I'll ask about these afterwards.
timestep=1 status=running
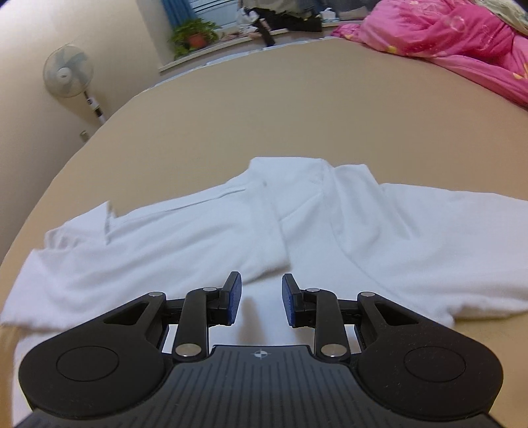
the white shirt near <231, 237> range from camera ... 23.0 cm
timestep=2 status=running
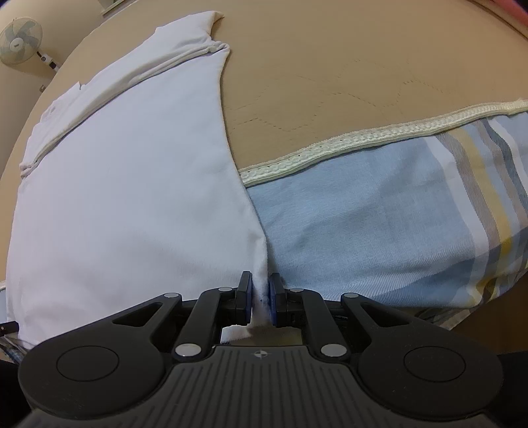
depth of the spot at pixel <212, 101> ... 22.6 cm
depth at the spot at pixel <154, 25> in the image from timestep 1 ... 151.1 cm
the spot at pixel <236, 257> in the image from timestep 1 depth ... 21.0 cm
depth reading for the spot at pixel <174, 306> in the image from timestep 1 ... 9.0 cm
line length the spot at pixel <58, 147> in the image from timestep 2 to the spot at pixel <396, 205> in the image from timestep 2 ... 47.7 cm
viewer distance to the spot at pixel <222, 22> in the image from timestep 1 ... 184.3 cm
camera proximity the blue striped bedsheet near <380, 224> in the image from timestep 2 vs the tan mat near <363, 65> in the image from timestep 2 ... the blue striped bedsheet
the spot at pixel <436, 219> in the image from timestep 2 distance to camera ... 14.3 cm
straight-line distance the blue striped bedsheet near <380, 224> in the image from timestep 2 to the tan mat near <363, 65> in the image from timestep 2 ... 17.5 cm
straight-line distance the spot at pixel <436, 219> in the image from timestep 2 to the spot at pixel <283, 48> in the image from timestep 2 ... 24.9 cm
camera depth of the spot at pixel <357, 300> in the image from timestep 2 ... 8.9 cm
